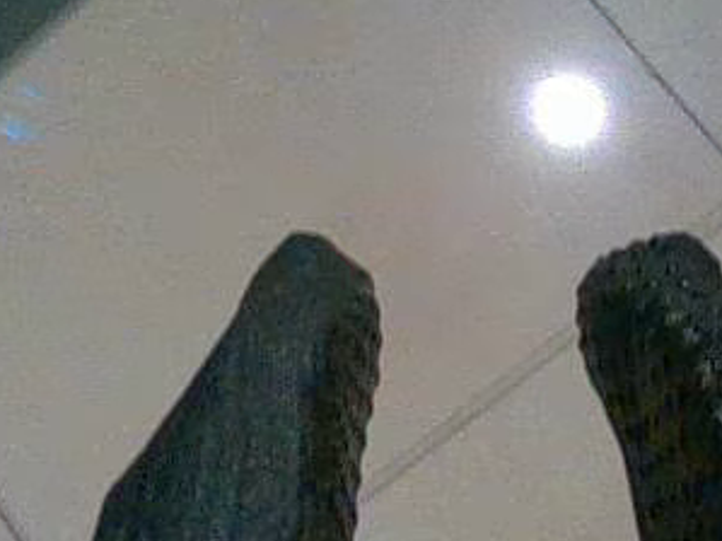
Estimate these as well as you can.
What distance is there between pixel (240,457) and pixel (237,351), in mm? 12 millimetres.
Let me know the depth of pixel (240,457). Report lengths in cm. 6.9 centimetres.
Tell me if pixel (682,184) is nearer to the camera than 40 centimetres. No.
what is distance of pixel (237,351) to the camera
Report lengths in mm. 79 millimetres.
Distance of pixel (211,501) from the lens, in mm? 66 millimetres.
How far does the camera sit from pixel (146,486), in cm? 6.9 centimetres.
